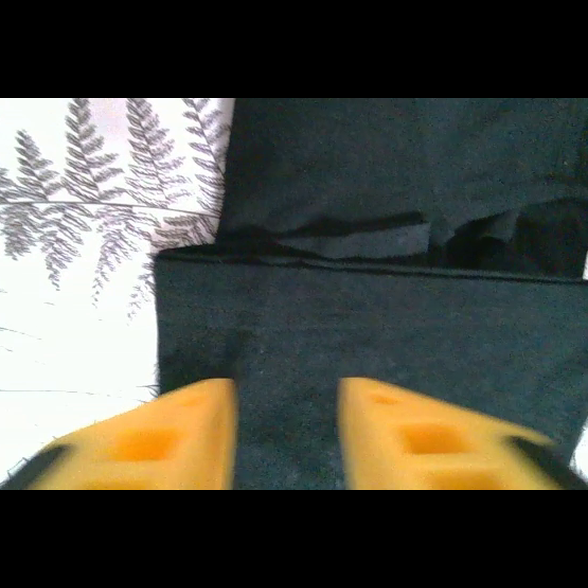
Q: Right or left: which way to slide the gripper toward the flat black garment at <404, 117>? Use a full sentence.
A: With the gripper as reference, the flat black garment at <404, 117> sits to the right.
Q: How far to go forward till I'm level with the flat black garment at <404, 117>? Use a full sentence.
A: Measured along the approach axis, the fingertips are short of the flat black garment at <404, 117> by 11.0cm.
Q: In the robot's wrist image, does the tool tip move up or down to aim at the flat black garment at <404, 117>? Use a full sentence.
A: In the camera picture, the vertical way to aim at the flat black garment at <404, 117> is up.
